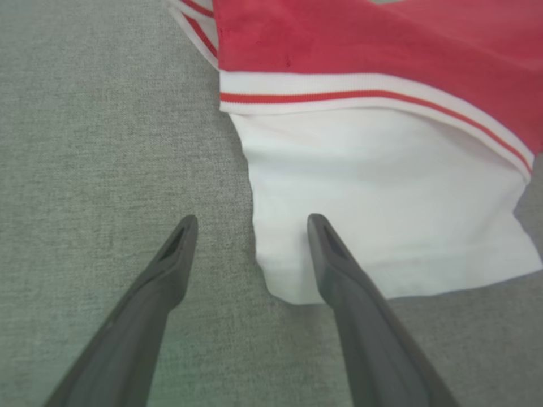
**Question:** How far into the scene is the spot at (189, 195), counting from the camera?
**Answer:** 12.1 cm.

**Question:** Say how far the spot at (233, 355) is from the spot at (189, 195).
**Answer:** Close to 6.9 cm.

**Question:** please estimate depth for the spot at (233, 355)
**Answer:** 10.1 cm, roughly.

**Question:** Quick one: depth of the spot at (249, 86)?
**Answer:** Looks like 12.0 cm.

